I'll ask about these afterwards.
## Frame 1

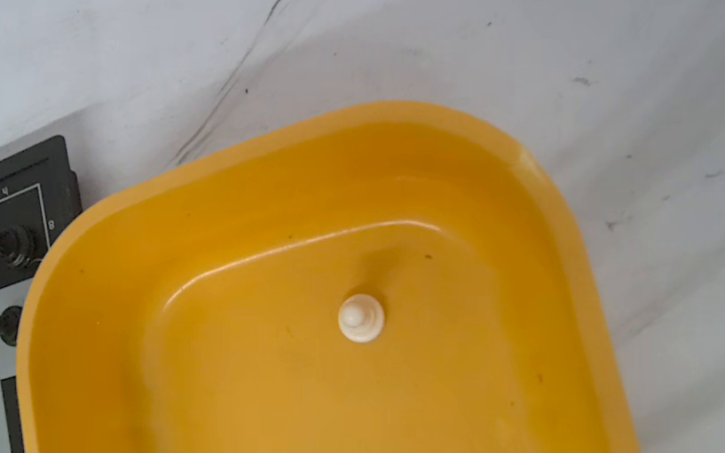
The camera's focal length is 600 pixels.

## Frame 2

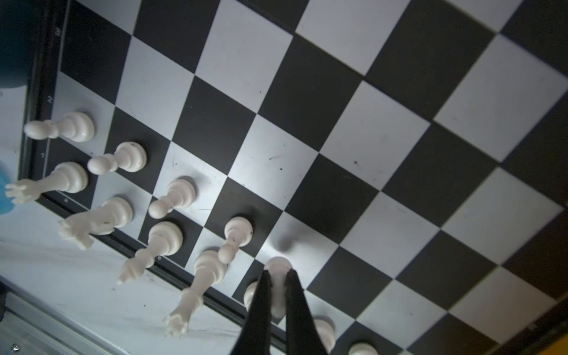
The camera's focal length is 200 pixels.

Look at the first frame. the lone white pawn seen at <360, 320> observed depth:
202mm
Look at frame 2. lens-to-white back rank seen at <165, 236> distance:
114mm
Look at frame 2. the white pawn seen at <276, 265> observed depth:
96mm
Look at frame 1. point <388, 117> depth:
163mm
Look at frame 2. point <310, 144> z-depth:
98mm
